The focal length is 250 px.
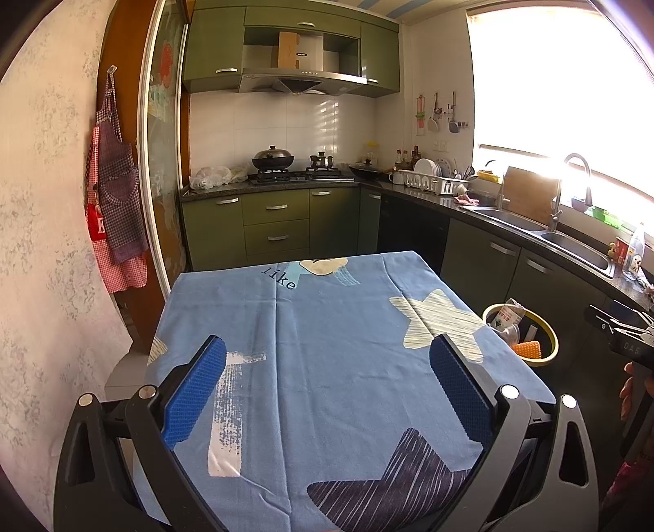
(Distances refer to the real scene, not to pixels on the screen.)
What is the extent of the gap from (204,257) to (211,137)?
0.99 m

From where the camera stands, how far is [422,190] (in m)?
1.49

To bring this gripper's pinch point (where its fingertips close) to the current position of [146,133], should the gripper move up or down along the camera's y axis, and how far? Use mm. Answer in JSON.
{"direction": "up", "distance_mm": 571}

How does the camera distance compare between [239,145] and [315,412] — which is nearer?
[315,412]

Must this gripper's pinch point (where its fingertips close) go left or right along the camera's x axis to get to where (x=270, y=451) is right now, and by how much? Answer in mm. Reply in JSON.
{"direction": "left", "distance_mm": 59}

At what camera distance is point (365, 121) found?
6.779 feet

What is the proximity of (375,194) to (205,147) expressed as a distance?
1382 millimetres

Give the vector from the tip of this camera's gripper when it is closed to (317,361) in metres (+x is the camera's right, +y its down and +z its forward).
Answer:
(-0.009, 0.099, 0.223)

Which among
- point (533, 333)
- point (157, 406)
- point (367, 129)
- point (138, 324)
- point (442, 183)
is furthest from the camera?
point (367, 129)

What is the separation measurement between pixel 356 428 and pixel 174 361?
0.937 feet

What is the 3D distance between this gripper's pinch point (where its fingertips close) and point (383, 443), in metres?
0.20

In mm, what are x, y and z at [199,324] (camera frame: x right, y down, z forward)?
(-229, 100, 414)

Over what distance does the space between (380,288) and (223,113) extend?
1938 millimetres

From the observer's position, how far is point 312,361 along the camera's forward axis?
35.3 centimetres

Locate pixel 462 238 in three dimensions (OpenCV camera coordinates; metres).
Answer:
(0.622, -0.142, 1.001)

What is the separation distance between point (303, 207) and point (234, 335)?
1.40 metres

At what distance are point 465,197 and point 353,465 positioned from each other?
1343mm

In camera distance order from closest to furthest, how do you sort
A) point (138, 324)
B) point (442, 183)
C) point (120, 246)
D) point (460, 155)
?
point (120, 246) → point (138, 324) → point (442, 183) → point (460, 155)

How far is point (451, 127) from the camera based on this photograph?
1428 millimetres

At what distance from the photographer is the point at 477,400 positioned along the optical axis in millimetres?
66

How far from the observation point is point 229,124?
5.520 ft

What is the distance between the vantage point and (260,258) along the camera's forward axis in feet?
5.65

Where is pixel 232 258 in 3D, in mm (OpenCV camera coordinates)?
(-625, -83, 1647)

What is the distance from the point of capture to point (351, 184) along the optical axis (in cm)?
173.5

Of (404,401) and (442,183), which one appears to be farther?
(442,183)

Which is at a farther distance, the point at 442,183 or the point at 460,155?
the point at 460,155

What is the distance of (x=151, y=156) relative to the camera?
0.85 meters
